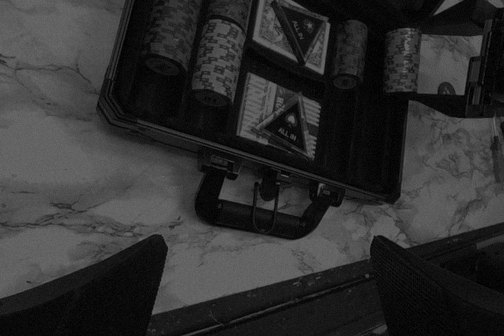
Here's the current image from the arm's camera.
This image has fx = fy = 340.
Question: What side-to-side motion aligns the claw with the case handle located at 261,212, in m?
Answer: 0.014 metres to the left

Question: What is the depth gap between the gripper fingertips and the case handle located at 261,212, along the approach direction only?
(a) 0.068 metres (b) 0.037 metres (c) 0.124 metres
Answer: c

